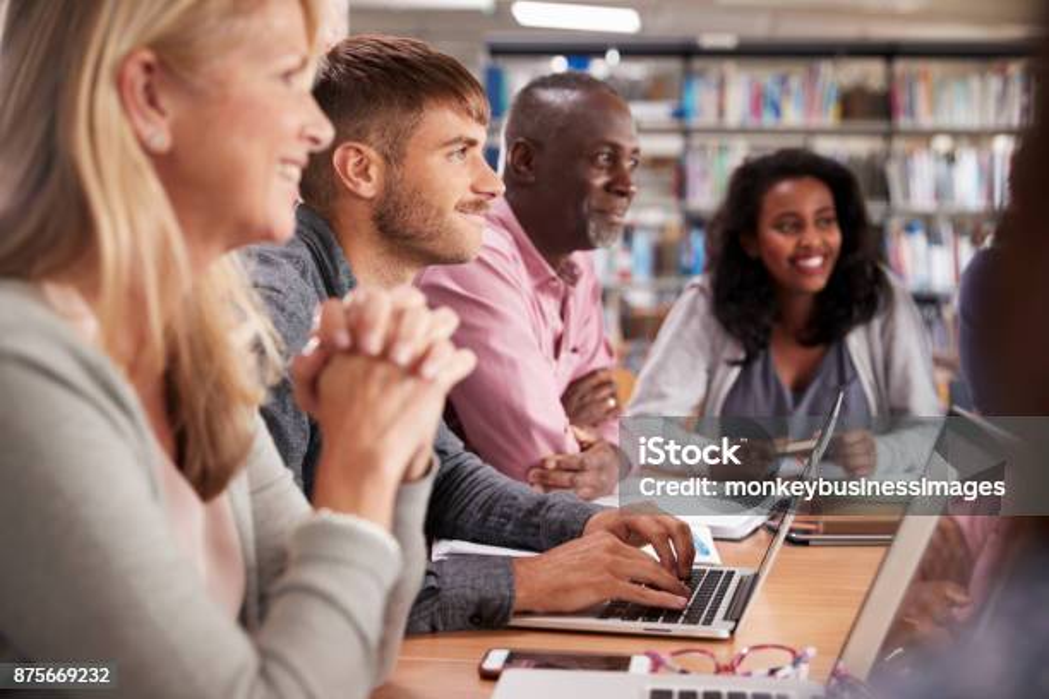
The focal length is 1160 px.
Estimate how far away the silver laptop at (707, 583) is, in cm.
131.2
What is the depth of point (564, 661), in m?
1.151
